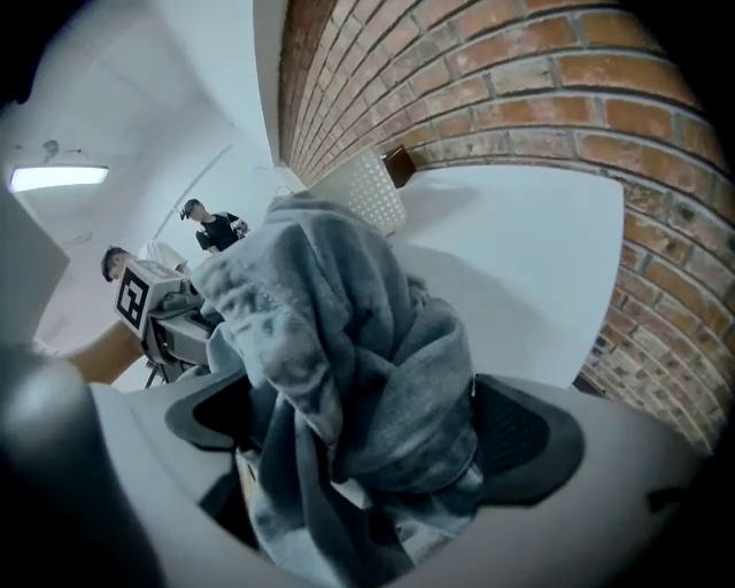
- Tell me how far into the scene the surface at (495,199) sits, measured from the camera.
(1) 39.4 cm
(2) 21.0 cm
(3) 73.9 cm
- 2
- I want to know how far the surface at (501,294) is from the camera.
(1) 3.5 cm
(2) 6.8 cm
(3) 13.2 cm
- 3
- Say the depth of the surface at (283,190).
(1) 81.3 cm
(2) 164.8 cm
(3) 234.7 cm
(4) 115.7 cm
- 2
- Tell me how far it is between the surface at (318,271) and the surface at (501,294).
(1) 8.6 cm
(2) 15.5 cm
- 2
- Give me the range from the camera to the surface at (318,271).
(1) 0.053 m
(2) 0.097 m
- 2
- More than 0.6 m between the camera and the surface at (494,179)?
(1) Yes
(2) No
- 2
